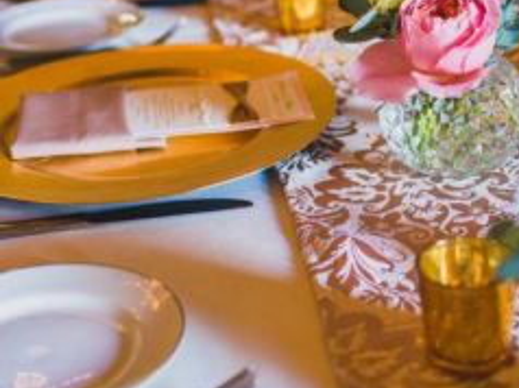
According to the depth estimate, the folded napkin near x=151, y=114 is 52.1 in from the camera.
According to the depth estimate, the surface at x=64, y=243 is 45.9 in from the camera.
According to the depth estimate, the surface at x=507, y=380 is 39.7 in from the camera.
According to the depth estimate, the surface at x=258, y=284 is 44.0 in from the camera.
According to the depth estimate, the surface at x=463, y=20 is 44.0 in from the camera.
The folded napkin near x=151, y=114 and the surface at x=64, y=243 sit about 7.0 in from each other.
